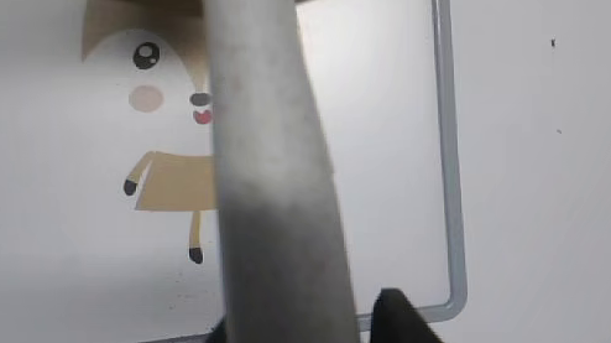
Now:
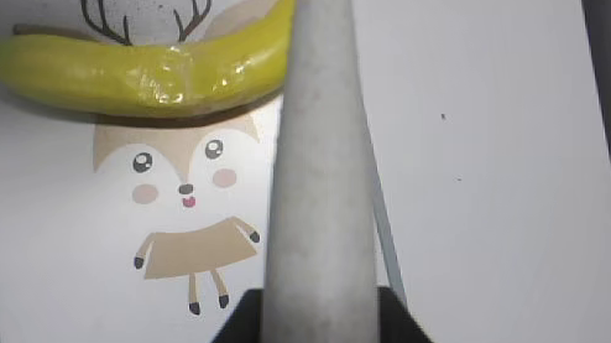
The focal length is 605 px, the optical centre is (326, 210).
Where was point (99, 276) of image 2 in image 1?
[77, 199]
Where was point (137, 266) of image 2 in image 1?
[128, 192]
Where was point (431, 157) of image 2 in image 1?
[527, 98]
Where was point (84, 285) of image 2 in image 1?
[57, 207]
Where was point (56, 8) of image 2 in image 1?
out of view
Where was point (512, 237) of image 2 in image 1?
out of view
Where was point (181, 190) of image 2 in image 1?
[193, 99]
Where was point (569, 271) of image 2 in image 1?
out of view
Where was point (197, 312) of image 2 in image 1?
[198, 261]
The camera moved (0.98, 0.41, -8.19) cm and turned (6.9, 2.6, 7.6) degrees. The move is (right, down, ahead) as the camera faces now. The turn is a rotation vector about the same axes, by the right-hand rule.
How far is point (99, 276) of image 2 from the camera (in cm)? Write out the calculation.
Same point in image 1: (77, 199)
Lens distortion: small
Corrected for the turn = (77, 199) rotated by (-6.9, -2.6, -7.6) degrees = (48, 308)
Disparity in x = 48 - 99 = -51 px
Pixels from centre = 48 - 326 = -278 px
Depth = (focal length × move right - pixels from centre × move ahead) / disparity = (605 × 0.98 - (-278) × (-8.19)) / (-51) = (592.9 - 2276.82) / (-51) = -1683.92 / (-51) = 33.0 cm
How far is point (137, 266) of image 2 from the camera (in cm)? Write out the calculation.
Same point in image 1: (128, 192)
Lens distortion: small
Corrected for the turn = (128, 192) rotated by (-6.9, -2.6, -7.6) degrees = (100, 294)
Disparity in x = 100 - 137 = -37 px
Pixels from centre = 100 - 326 = -226 px
Depth = (focal length × move right - pixels from centre × move ahead) / disparity = (605 × 0.98 - (-226) × (-8.19)) / (-37) = (592.9 - 1850.94) / (-37) = -1258.04 / (-37) = 34.0 cm
